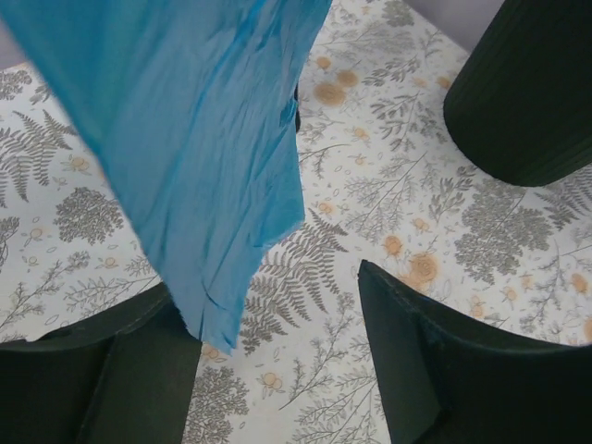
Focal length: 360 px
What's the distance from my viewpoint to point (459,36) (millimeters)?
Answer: 560 millimeters
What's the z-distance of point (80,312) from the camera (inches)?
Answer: 12 inches
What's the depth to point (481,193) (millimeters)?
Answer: 433 millimeters
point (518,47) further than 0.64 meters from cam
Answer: no
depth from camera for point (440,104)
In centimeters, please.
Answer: 49 centimeters
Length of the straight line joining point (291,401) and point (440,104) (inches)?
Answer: 16 inches
